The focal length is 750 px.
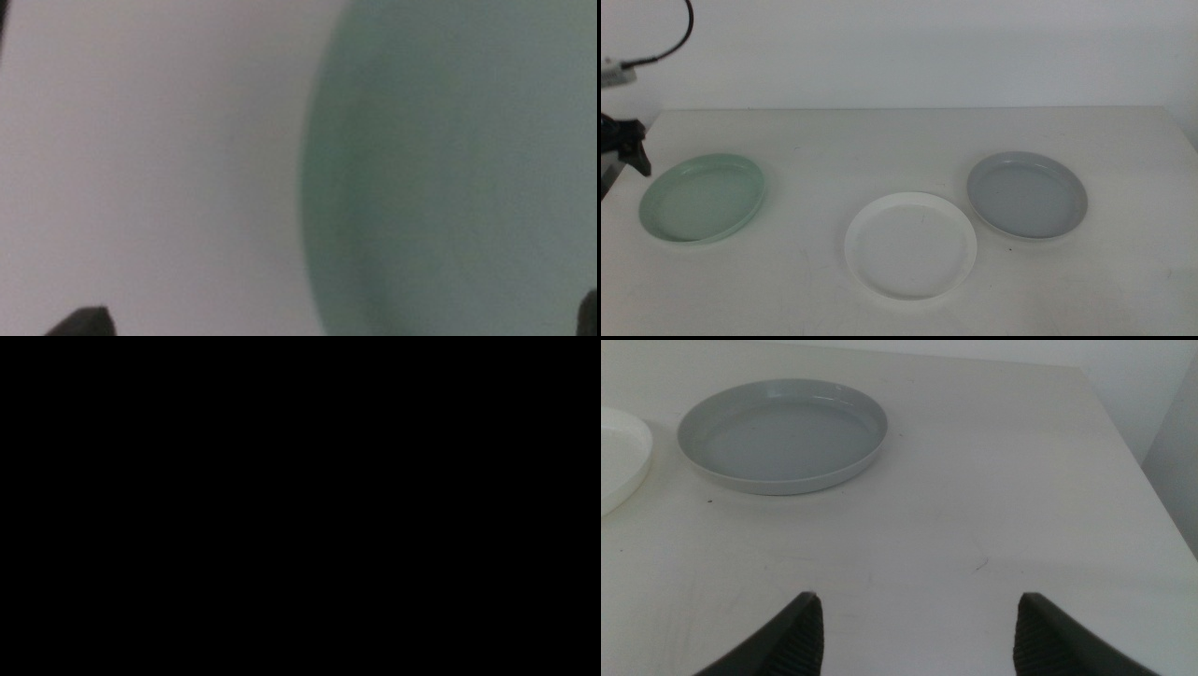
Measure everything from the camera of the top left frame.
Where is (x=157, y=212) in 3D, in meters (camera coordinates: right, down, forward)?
(-0.039, 0.012, 0.210)

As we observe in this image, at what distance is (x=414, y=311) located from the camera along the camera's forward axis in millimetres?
210

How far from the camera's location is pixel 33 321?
0.21 meters

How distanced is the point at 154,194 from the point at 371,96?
2.59 inches

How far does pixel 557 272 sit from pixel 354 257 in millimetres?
59

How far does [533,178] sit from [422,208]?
1.27 inches

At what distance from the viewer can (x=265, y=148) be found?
0.21m

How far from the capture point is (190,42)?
20.6cm

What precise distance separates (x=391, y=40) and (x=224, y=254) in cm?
7.5

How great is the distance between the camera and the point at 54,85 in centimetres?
20.6

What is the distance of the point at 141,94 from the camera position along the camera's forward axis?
0.21 metres

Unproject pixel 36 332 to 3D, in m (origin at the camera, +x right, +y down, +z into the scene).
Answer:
(-0.072, 0.045, 0.212)

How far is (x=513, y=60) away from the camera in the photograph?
0.20 metres

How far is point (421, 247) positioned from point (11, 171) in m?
0.12

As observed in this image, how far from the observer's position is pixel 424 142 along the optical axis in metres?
0.21

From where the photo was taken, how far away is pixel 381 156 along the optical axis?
20.6 centimetres

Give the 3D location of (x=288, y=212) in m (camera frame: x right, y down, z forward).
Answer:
(-0.003, 0.013, 0.212)

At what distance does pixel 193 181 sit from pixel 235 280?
0.101 feet
